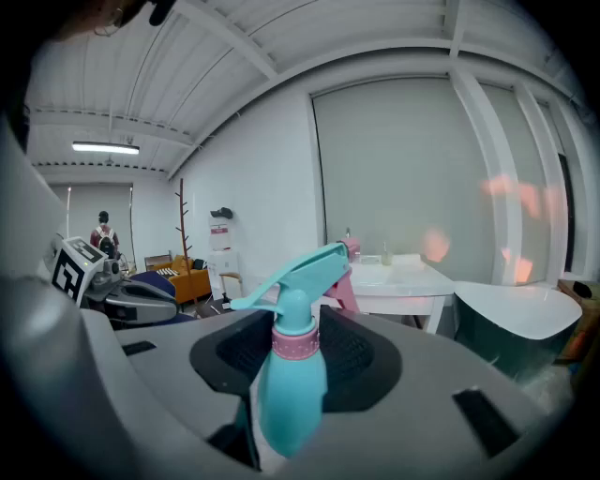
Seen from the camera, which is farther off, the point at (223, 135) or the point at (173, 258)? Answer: That's the point at (173, 258).
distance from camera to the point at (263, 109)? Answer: 1.34 m.
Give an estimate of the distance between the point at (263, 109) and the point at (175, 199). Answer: Roughly 3.00 m.
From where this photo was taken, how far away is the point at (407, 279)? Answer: Estimated at 0.56 m.
